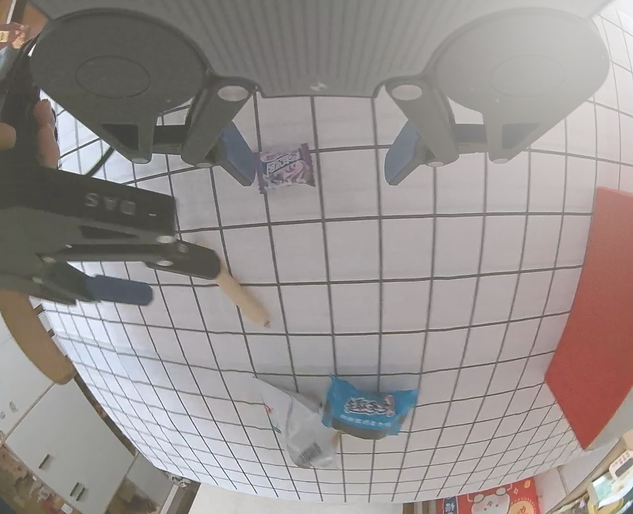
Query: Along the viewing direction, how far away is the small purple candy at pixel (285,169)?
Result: The camera is 7.2 in from the small purple candy at pixel (285,169).
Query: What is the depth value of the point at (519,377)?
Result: Around 8.9 in.
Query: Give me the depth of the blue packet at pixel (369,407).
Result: Looks like 8.3 in.
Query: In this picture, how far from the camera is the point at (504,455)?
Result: Depth: 10.8 in.
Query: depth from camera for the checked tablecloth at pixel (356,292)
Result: 8.4 in, roughly.
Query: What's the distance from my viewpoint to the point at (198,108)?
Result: About 2.5 in from the camera.
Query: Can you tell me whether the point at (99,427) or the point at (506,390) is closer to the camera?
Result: The point at (506,390), by the look of it.
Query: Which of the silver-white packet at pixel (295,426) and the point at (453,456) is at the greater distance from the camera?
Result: I think the point at (453,456).
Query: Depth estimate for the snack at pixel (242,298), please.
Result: It's roughly 8.6 in from the lens.
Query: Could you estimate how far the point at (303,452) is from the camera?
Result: The point at (303,452) sits about 9.8 in away.
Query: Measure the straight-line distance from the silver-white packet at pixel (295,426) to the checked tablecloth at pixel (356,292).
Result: 5.3 in
